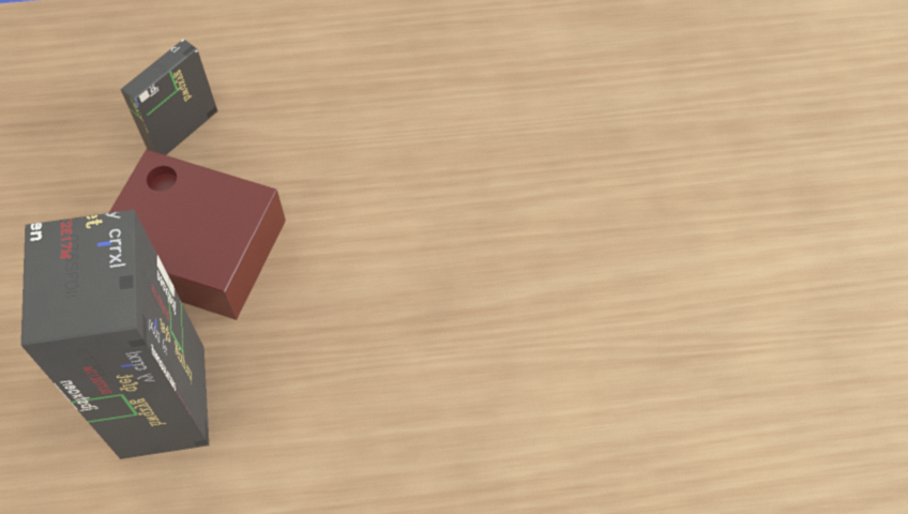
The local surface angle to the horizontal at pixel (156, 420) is 90°.
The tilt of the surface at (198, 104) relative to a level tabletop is 90°.
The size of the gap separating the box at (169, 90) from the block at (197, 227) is 1.5 cm.
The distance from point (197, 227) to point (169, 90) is 9.0 cm.
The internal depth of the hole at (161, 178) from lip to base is 0.8 cm.
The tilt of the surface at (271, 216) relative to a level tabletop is 90°.
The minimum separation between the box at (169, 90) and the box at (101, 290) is 13.0 cm.
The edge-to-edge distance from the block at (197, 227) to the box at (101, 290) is 2.1 cm.
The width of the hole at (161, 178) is 1.7 cm.
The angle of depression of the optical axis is 61°.
